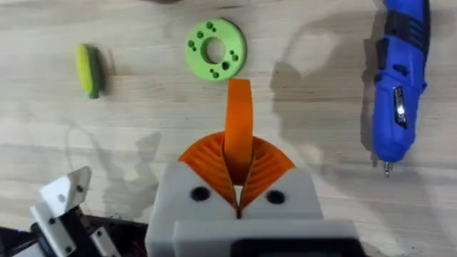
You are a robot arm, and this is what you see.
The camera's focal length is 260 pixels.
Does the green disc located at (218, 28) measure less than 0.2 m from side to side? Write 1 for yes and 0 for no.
1
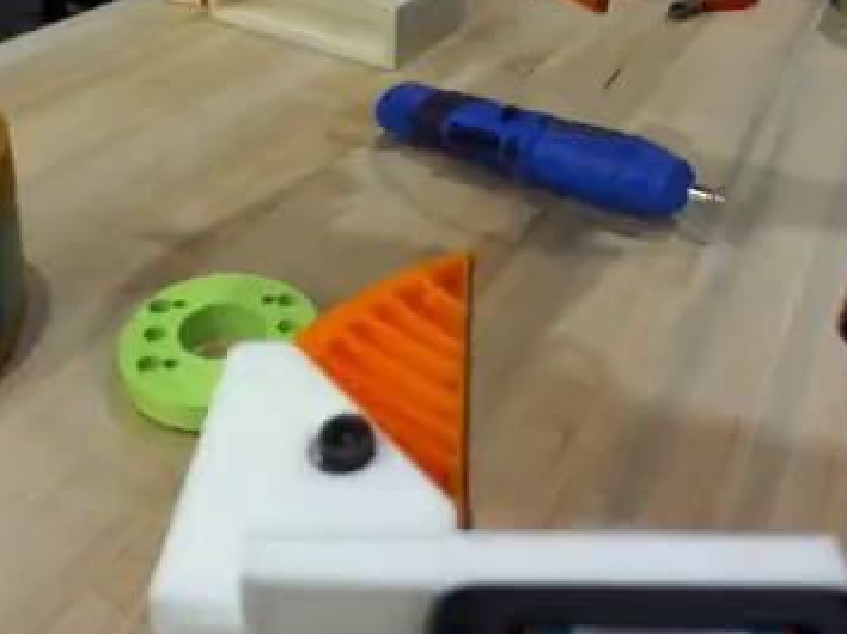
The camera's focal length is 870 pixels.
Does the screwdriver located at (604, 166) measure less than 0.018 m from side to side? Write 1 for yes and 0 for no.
0
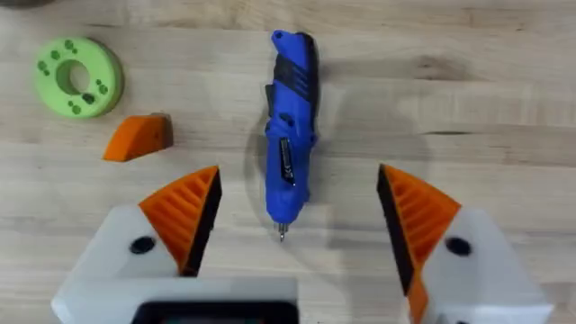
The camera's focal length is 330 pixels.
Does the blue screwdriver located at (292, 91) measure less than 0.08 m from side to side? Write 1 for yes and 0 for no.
1
